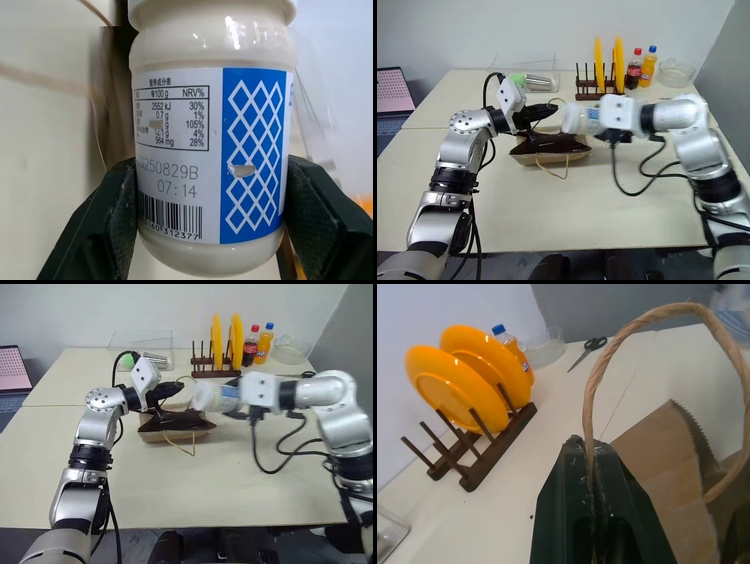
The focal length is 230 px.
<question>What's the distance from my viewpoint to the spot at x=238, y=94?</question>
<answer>about 6.1 centimeters</answer>
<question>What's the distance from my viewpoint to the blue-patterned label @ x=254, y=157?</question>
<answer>about 6.5 centimeters</answer>
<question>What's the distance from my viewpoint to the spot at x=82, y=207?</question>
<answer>about 6.3 centimeters</answer>
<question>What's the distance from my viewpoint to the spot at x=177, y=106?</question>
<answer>about 6.3 centimeters</answer>
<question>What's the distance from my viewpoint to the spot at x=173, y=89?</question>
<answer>about 6.3 centimeters</answer>
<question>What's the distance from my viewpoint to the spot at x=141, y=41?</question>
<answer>about 6.9 centimeters</answer>
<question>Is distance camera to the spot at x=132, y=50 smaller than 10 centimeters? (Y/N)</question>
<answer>Y</answer>
